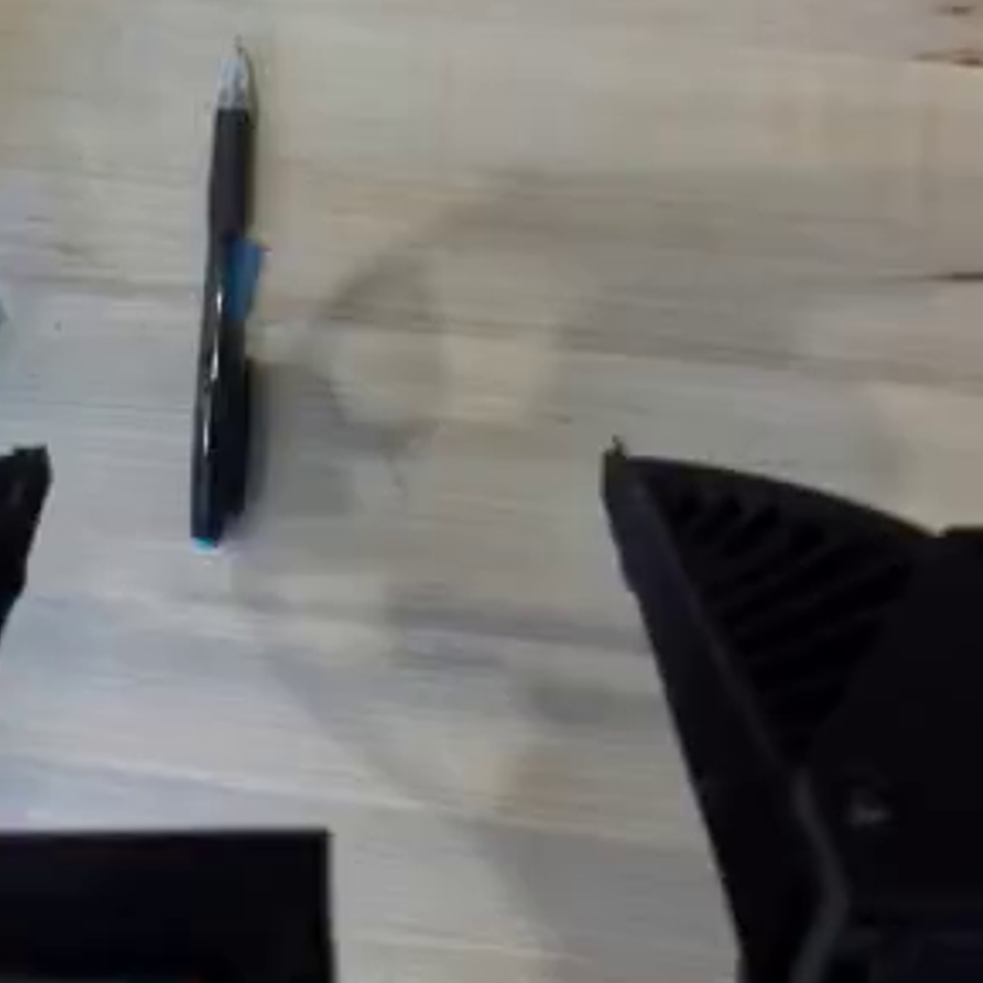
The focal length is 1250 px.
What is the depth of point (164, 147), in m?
0.373
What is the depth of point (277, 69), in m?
0.369
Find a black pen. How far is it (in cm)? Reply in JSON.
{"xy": [219, 375], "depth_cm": 36.9}
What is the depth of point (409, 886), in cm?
38.0
